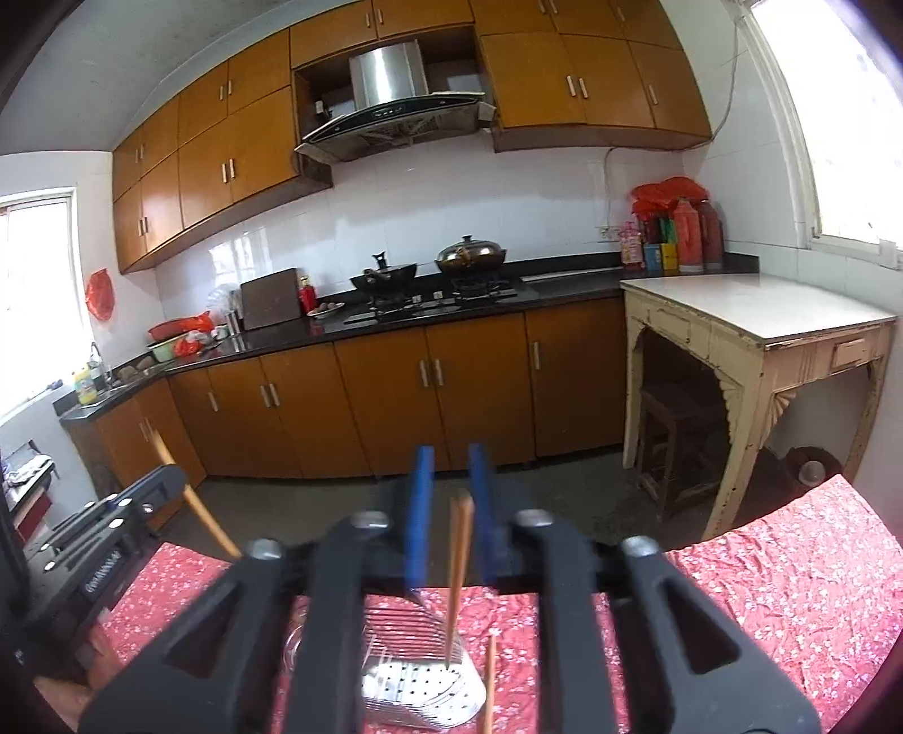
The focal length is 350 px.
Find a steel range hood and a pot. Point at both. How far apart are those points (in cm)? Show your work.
Steel range hood: at (396, 113), depth ≈ 112.3 cm
Pot: at (472, 256), depth ≈ 137.9 cm
Gap in the image plane ≈ 65.3 cm
Depth gap = 137.9 − 112.3 = 25.6 cm
Total distance = √(gap in the image plane² + depth gap²) = √(65.3² + 25.6²) = 70.1 cm
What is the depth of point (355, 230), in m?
1.716
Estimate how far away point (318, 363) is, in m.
1.367
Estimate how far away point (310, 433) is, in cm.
149.2
